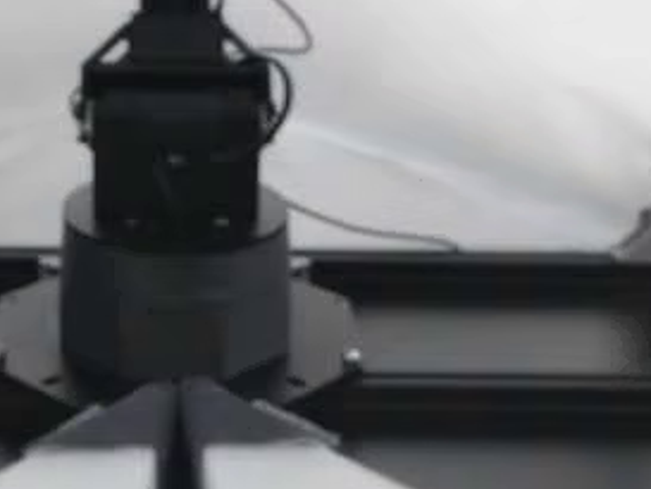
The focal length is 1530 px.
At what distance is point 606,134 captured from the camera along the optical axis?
996mm

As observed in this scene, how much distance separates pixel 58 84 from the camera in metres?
0.949

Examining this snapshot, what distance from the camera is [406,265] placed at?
37.22 inches

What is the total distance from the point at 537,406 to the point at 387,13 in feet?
0.923

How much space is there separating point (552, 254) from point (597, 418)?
0.610 feet

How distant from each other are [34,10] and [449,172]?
0.926 ft

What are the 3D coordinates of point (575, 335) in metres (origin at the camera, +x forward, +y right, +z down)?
(0.896, 0.145, 0.053)

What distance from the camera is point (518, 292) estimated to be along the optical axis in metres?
0.948

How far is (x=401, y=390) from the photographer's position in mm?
796

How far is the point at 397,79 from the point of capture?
969 mm

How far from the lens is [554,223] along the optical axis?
3.322ft

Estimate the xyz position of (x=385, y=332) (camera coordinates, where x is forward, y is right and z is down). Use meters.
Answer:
(0.890, 0.034, 0.052)

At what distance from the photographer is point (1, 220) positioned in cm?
97.9

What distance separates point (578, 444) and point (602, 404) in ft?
0.120
